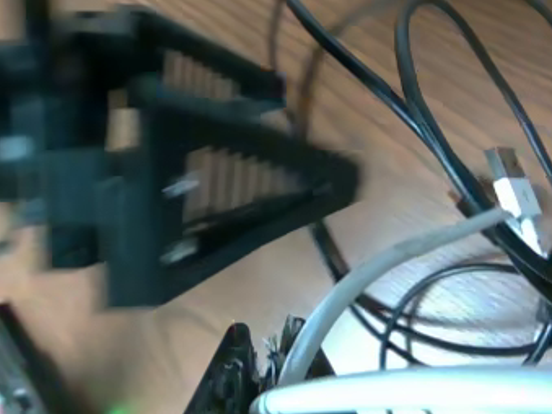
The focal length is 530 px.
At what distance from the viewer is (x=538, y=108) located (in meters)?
0.295

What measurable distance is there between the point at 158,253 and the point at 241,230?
0.090 ft

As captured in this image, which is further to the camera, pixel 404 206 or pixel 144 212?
pixel 404 206

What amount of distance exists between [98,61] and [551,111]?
240mm

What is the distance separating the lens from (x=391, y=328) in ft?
1.133

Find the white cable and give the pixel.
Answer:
[521, 391]

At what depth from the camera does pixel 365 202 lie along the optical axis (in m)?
0.357

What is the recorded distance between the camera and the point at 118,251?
143mm

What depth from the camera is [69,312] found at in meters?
0.566

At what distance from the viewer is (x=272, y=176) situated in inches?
6.19

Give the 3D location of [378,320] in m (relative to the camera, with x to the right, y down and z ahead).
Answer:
(0.067, 0.073, 0.351)

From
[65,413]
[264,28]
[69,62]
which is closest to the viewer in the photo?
[69,62]

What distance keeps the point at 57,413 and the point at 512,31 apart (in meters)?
0.531

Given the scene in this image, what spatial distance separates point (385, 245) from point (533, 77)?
0.434 feet

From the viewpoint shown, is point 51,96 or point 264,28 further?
point 264,28

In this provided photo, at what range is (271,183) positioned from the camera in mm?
158

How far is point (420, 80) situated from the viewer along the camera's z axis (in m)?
0.335

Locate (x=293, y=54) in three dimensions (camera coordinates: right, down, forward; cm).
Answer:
(1.3, -11.5, 39.4)
